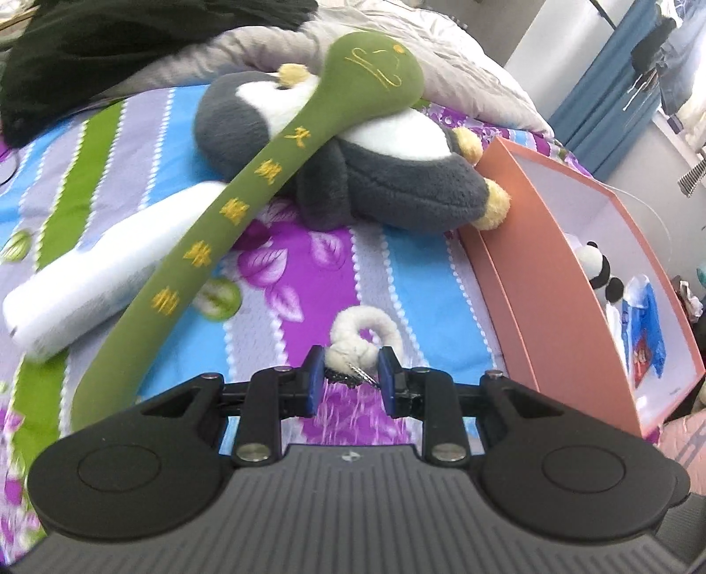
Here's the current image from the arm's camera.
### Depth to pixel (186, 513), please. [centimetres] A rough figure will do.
4

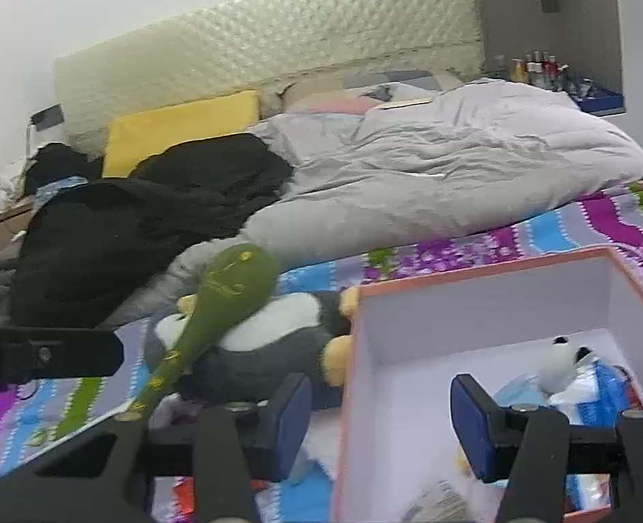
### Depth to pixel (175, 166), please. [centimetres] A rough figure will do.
112

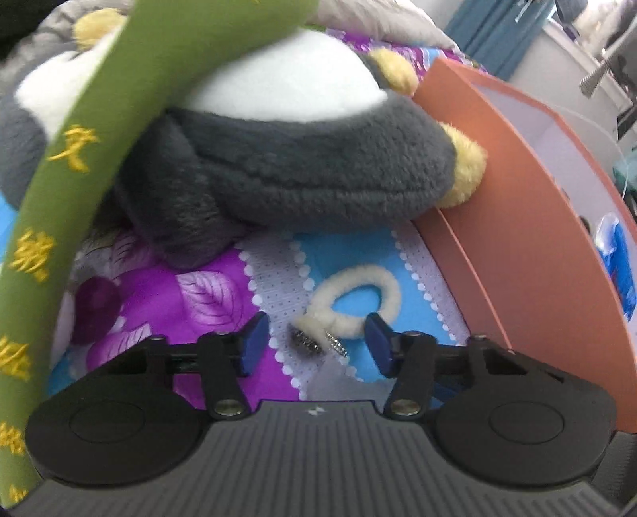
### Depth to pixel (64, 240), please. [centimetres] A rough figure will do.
7

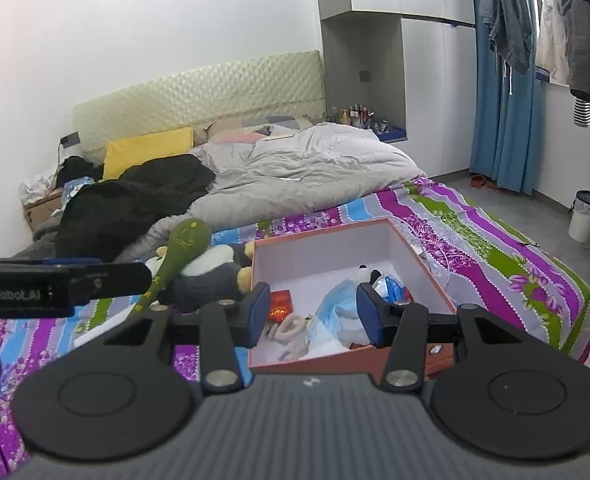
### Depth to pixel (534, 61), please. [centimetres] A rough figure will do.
99

